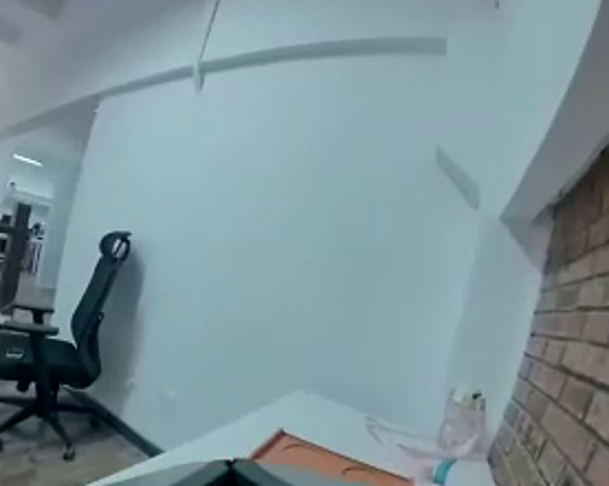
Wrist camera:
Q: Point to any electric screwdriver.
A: No electric screwdriver in view
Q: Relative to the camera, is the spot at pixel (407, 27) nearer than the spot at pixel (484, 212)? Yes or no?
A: No
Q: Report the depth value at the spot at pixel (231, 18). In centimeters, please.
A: 168
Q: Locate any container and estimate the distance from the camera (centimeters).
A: (330, 462), 47 cm
